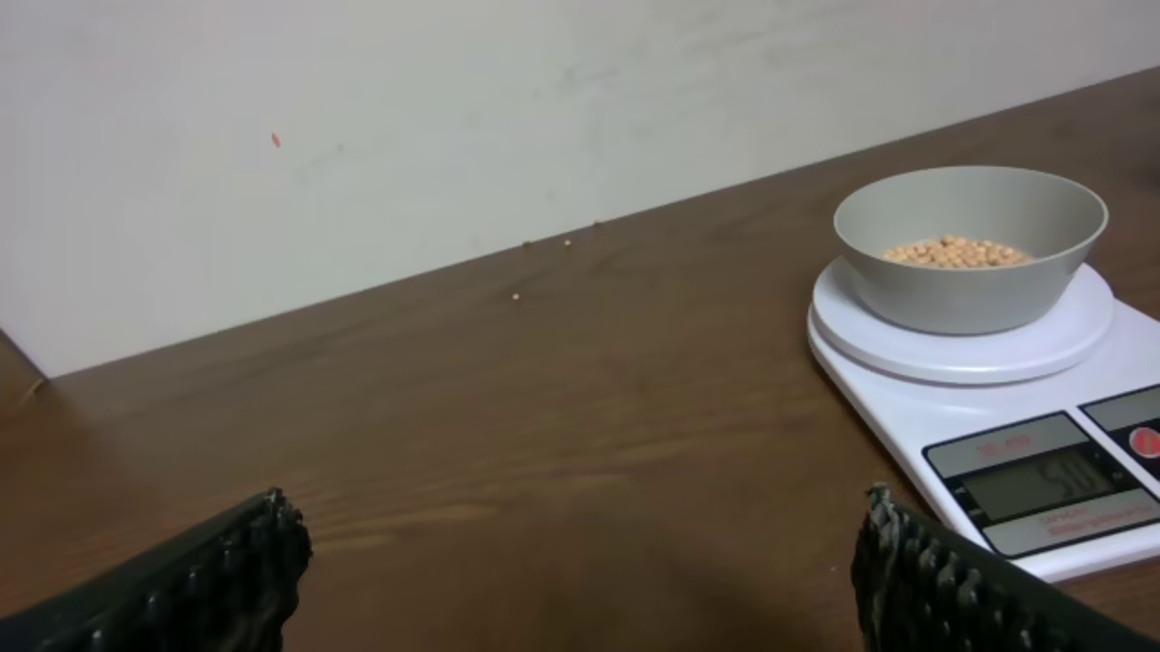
The display at 1048,480: how wide?
21 millimeters
wondering how long the display at 1048,480 is
50 millimeters
what is distance between the display at 1048,480 and the scale at 1012,413
35 millimeters
Is the bowl nearer to the camera than the display at 1048,480, or the other way round?
the display
